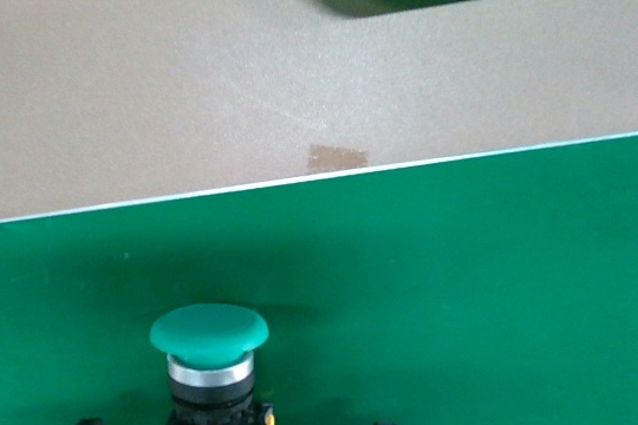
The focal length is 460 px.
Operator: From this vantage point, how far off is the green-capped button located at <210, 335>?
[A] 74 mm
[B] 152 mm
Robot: B
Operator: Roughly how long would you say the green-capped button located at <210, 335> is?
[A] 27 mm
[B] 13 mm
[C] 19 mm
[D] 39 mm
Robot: D
